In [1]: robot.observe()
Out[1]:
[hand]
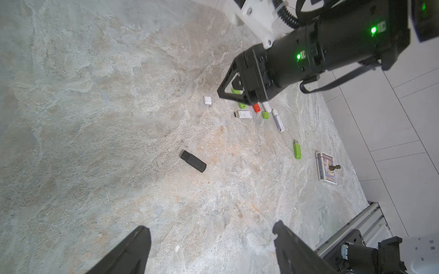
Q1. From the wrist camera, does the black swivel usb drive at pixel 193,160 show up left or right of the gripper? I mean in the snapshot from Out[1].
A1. Left

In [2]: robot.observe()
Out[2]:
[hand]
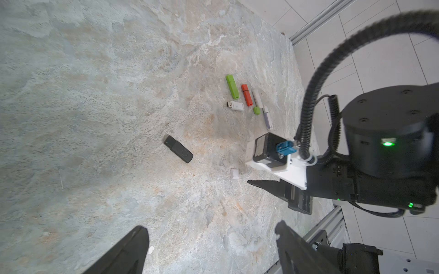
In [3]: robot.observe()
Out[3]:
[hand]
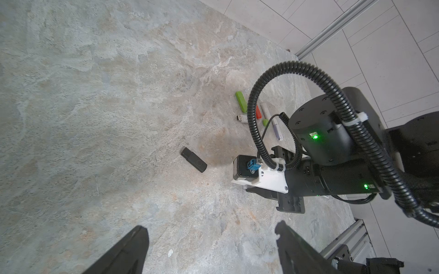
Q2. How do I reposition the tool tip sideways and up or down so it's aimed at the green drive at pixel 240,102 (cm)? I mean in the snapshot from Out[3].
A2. 7.0cm to the right, 0.0cm up

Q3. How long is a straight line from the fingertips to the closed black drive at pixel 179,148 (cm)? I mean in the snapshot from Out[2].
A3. Approx. 17.2cm

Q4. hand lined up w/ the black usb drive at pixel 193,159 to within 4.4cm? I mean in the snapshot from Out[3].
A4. No

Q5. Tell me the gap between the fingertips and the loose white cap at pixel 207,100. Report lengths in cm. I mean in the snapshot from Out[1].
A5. Approx. 29.7cm

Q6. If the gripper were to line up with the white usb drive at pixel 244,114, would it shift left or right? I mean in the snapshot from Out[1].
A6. Right

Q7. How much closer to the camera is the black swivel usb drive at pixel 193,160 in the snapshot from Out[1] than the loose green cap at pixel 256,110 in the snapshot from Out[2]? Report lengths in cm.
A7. 11.2cm

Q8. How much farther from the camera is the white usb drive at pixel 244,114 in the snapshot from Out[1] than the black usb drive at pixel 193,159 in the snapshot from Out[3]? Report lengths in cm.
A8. 11.6cm

